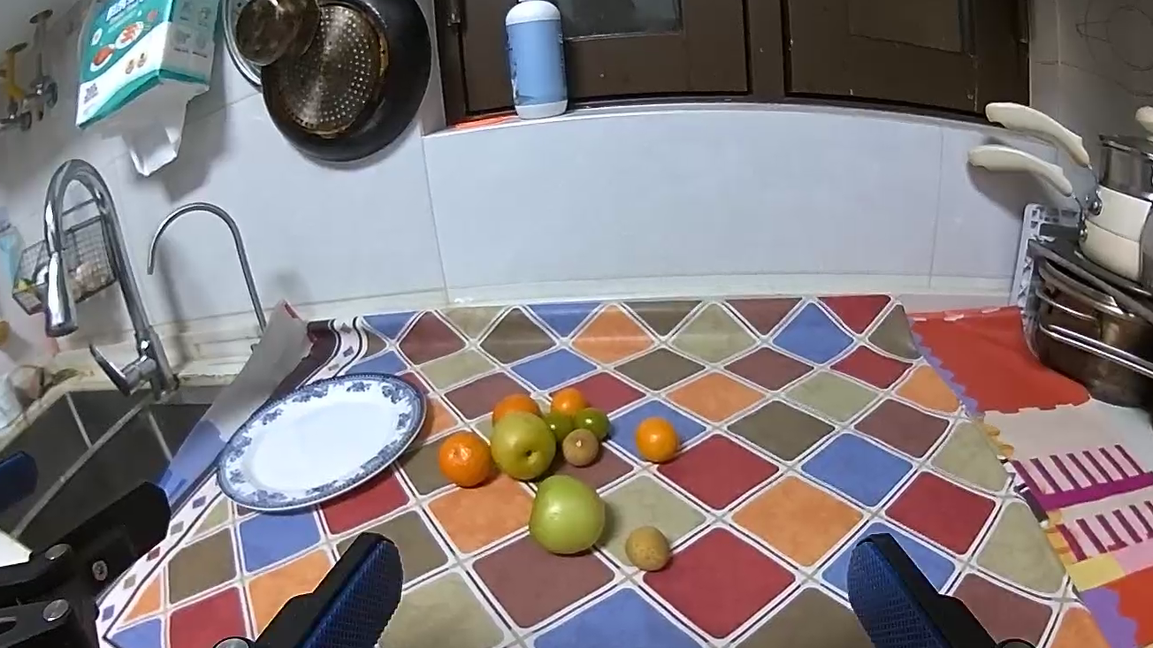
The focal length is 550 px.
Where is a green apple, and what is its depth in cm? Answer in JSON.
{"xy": [569, 514], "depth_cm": 31.9}
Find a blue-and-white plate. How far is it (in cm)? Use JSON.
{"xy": [318, 442], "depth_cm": 45.6}
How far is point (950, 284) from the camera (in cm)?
58.9
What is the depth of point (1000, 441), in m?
0.392
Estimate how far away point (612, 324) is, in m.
0.597
